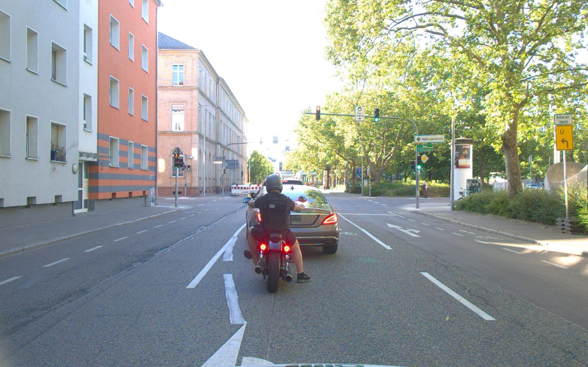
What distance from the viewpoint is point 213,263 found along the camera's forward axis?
9327mm

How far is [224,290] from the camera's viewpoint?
6642 mm

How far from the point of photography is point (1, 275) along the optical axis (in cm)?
846

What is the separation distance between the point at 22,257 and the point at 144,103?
20.2 m

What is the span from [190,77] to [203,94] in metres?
2.93

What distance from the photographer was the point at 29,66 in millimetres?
16496

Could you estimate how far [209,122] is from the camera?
5656cm

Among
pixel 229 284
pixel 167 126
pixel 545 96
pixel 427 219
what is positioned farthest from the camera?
pixel 167 126

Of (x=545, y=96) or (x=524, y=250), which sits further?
(x=545, y=96)

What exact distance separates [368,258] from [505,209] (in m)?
12.7

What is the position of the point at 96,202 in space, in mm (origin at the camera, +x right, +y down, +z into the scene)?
(-8989, 942, 22007)

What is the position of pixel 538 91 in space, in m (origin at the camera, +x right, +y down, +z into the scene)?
(10.11, -3.58, 20.87)

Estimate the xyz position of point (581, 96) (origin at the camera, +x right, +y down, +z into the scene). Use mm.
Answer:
(11958, -3396, 20936)

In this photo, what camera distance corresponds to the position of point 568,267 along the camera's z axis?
31.3 feet

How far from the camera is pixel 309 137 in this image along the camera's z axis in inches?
3039

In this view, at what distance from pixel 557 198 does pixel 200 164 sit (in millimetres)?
39209

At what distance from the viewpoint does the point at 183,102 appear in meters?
48.1

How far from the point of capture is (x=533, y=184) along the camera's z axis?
1890cm

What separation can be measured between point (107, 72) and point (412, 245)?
16879 mm

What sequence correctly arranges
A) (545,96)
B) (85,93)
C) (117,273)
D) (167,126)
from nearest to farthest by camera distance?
(117,273) → (85,93) → (545,96) → (167,126)

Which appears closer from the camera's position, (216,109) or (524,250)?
(524,250)

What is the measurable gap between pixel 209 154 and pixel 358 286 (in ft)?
161

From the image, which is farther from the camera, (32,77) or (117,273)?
(32,77)
